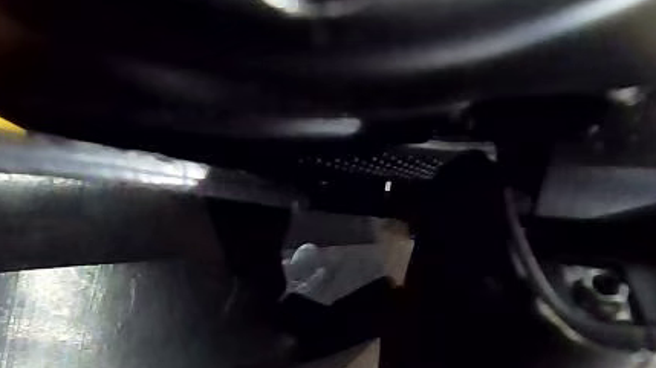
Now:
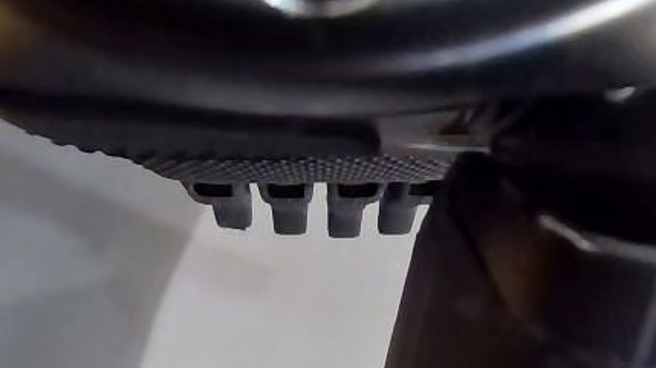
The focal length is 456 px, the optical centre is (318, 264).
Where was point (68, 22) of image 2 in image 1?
on the gripper
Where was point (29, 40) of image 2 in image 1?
on the gripper
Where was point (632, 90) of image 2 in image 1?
on the gripper
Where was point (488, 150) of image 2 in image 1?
on the gripper
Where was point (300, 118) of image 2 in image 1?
on the gripper
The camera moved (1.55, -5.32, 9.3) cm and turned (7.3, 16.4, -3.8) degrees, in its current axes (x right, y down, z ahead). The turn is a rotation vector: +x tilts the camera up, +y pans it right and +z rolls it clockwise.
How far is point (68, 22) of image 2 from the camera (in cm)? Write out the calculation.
In image 1: it moves with the camera, so can't triangulate
Depth ≈ 4.6 cm
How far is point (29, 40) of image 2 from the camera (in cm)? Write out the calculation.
In image 1: it moves with the camera, so can't triangulate
Depth ≈ 4.7 cm
